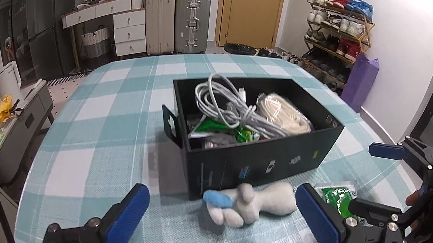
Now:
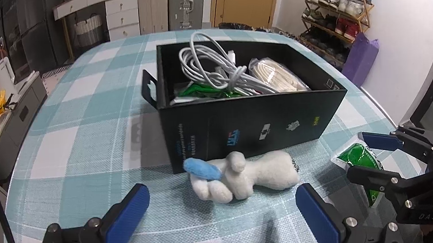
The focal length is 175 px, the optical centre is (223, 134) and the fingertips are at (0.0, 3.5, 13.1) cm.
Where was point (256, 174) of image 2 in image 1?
[262, 202]
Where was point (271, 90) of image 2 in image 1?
[278, 130]
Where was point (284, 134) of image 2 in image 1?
[286, 166]
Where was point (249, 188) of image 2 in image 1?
[256, 214]
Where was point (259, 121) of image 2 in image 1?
[266, 158]
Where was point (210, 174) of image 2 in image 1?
[224, 203]
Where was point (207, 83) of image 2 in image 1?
[220, 120]
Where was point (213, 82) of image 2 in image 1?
[227, 120]
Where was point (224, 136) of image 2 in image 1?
[237, 171]
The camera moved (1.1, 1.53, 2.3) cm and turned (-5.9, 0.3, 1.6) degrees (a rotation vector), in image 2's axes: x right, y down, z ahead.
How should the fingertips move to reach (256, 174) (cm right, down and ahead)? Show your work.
Same point in image 1: (262, 202)
Lens distortion: small
Without the rotation = (262, 202) rotated by (5.9, -0.3, -1.6) degrees = (261, 181)
Parallax in y = 181 - 174 = 7 px, too small to triangulate
Depth by eye ~ 13.6 cm
Right of the camera = (x - centre x) * depth / focal length = (256 - 223) * 13.6 / 175 = 2.6 cm
Down from the camera = (y - centre y) * depth / focal length = (174 - 134) * 13.6 / 175 = 3.1 cm
Offset = (right, down, depth) - fingertips = (2.6, 3.1, 13.6) - (0.0, 3.5, 13.1) = (2.6, -0.4, 0.5) cm
Between the fingers? maybe
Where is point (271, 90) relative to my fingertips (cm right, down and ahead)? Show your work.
Same point in image 1: (278, 130)
Lens distortion: too large to triangulate
Depth by eye ~ 14.3 cm
Right of the camera ~ 4.2 cm
Down from the camera ~ -3.7 cm
Offset = (right, down, depth) - fingertips = (4.2, -3.7, 14.3) - (0.0, 3.5, 13.1) = (4.2, -7.2, 1.2) cm
Between the fingers? no
